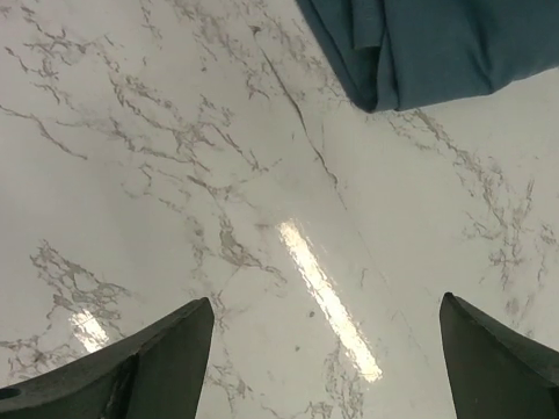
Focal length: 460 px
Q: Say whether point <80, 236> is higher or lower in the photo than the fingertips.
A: higher
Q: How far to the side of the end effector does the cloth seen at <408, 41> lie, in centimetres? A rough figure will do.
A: right by 5 cm
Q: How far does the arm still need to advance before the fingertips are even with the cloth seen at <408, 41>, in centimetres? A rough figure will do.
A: roughly 18 cm
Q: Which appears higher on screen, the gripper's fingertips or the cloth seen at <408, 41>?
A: the cloth seen at <408, 41>
